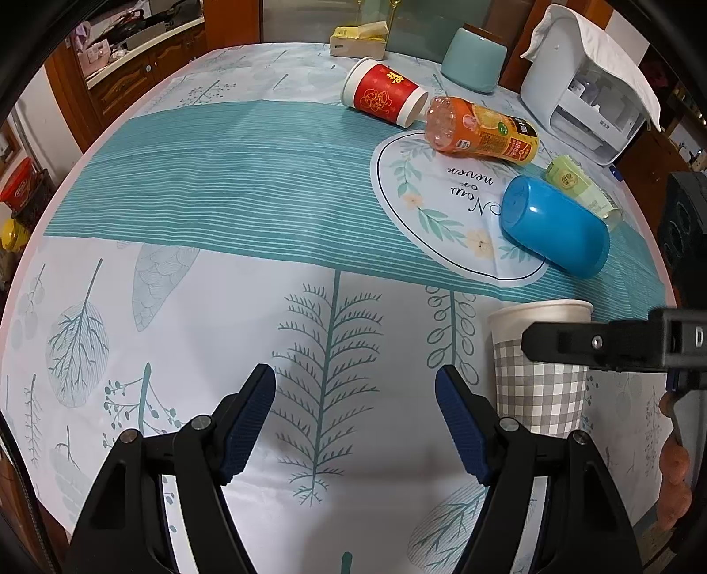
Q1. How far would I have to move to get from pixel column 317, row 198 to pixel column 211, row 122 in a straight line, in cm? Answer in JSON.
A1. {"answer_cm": 19.2}

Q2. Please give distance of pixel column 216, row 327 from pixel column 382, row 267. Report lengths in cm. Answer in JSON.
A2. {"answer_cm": 11.5}

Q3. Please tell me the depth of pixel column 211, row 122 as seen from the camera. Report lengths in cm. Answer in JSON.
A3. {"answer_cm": 23.6}

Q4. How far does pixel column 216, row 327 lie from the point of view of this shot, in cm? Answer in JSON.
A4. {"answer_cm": 15.3}

